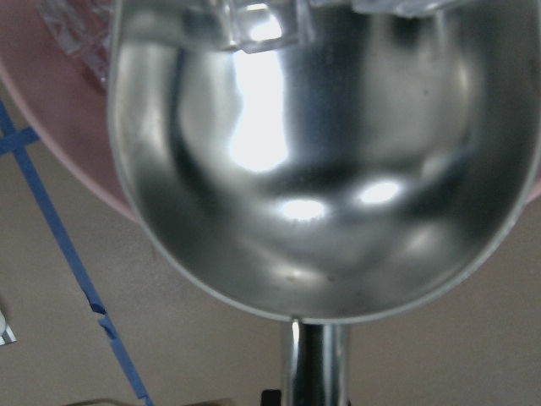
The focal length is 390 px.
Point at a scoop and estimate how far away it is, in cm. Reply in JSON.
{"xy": [327, 178], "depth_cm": 12.0}
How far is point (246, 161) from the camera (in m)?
0.122
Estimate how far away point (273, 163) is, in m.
0.122
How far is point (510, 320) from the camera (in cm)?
22.1
